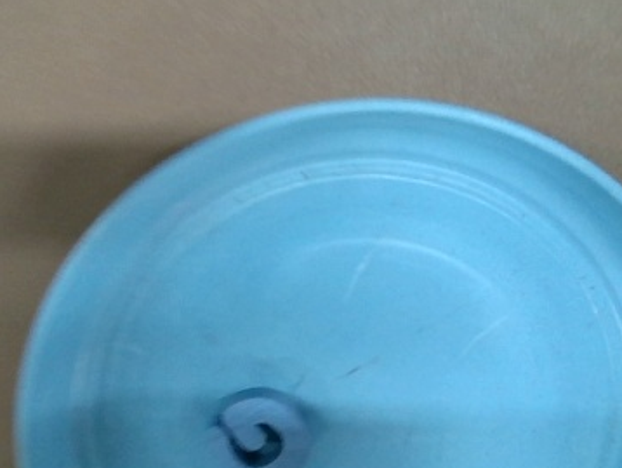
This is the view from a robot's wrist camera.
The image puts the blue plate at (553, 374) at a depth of 20 cm.
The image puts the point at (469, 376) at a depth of 20 cm.
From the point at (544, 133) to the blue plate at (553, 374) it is 7 cm.
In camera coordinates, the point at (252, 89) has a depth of 19 cm.
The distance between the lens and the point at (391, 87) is 19 cm.
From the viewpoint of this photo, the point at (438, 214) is 19 cm away.
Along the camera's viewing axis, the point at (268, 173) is 19 cm out.
